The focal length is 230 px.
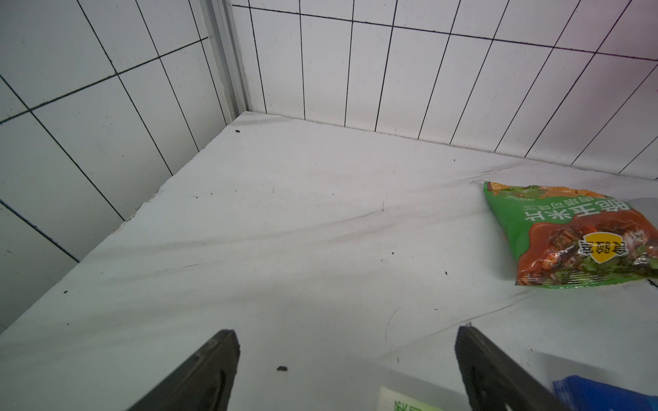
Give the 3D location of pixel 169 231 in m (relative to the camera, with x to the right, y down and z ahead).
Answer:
(-0.174, 0.024, 0.234)

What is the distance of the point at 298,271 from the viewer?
212mm

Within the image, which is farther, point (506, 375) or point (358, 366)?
point (358, 366)

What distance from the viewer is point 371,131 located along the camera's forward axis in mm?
439

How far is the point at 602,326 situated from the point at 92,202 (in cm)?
49.8

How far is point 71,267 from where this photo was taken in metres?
0.23

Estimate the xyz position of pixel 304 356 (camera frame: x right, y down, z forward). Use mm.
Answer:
(-26, 102, 168)

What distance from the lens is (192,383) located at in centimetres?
6.6

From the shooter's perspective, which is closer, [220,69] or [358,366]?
[358,366]

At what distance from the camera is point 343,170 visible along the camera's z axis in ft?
1.06

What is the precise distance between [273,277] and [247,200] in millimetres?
104

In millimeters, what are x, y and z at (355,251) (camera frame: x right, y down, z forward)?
(16, 43, 230)

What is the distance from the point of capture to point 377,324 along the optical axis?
18.6 cm

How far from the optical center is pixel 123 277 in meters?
0.20

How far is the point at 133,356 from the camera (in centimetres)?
16.1

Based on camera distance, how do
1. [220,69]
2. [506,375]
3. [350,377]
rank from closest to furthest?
[506,375] → [350,377] → [220,69]

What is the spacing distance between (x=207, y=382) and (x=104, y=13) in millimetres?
352

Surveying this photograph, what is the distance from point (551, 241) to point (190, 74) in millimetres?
490

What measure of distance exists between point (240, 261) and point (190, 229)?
6.9 centimetres

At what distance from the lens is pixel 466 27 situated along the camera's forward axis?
325mm

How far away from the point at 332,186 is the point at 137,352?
22.4cm

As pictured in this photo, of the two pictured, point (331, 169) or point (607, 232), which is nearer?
point (607, 232)

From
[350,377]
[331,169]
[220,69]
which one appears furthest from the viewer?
[220,69]
